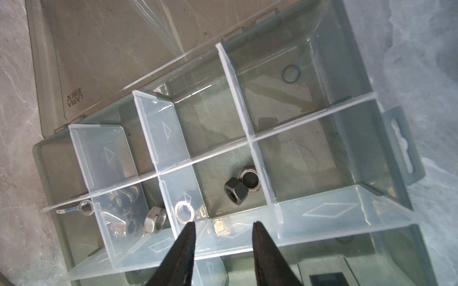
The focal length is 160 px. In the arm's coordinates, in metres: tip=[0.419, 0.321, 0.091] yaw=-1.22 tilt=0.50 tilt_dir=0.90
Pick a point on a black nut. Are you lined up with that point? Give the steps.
Black nut: pixel (235, 191)
Spot straight below the gripper: (237, 197)
Error right in the picture ≈ -0.002 m
Error up in the picture ≈ 0.005 m
Picture right, in the arm's axes = (cos(yaw), sin(yaw)) = (cos(-1.22), sin(-1.22)) = (0.344, -0.939)
Picture up, in the arm's axes = (-sin(yaw), cos(yaw)) = (0.939, 0.344)
Move = error right × picture right + error up × picture up = -0.002 × (0.344, -0.939) + 0.005 × (0.939, 0.344) = (0.004, 0.004) m
New position = tip + move = (0.419, 0.321) + (0.004, 0.004) = (0.423, 0.325) m
Distance to move = √(0.004² + 0.004²) = 0.006 m
Lined up (within 0.02 m)? 0.006 < 0.02, so yes
